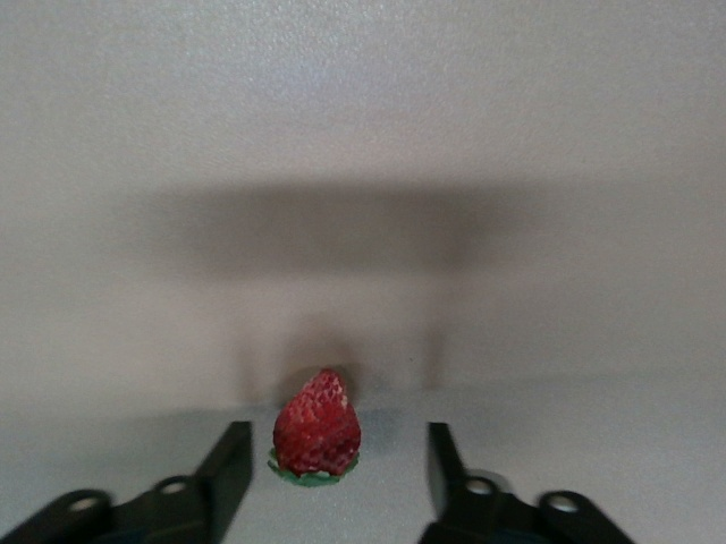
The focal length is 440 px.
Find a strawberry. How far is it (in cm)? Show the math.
Location: (318, 425)
Endpoints: (317, 374), (317, 476)
Size in the image = 476 − 374 = 102 px
True size ≈ 3.2 cm
Depth = focal length × true size / size in the image = 440 × 3.2 / 102 = 13.8 cm
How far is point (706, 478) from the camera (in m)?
0.180
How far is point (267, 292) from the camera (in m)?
0.145
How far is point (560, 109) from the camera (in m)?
0.130
